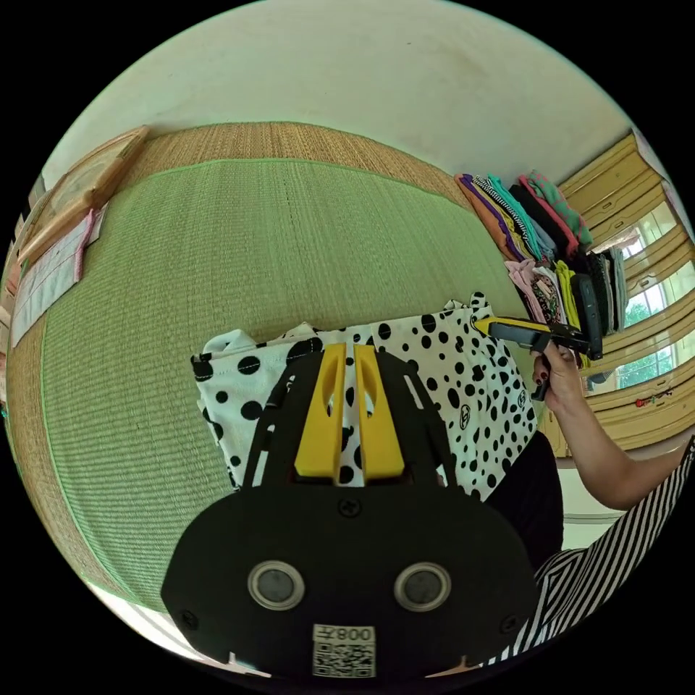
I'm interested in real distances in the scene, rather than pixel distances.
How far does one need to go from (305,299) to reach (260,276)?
0.218 ft

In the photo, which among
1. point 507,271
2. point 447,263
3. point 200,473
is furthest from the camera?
point 507,271

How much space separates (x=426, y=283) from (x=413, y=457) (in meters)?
0.346

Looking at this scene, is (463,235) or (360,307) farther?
(463,235)

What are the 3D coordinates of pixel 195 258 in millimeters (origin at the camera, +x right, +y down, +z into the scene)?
(-203, -126, 202)

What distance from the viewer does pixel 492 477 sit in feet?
0.895

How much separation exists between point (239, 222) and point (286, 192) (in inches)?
4.40

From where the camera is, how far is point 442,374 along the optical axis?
27.9cm

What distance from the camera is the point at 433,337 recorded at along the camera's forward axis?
0.289 metres

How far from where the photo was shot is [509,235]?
53.0cm

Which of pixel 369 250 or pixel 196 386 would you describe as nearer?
pixel 196 386

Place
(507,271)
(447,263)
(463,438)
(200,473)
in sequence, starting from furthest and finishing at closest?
(507,271)
(447,263)
(463,438)
(200,473)

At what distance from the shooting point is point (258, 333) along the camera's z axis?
217 mm

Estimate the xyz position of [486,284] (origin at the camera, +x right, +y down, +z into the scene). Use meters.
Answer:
(0.363, -0.188, 0.453)

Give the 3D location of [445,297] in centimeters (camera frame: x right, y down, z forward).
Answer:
(18.2, -10.9, 35.7)

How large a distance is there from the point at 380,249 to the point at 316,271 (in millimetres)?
133

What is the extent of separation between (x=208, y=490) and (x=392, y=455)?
218 mm

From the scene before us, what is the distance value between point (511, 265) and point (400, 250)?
0.555 meters

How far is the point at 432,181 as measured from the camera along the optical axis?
0.527 m

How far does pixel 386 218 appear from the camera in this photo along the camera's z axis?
35.6 centimetres

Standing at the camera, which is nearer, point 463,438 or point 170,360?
point 170,360

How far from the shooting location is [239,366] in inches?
6.46

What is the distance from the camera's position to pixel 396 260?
0.330 m
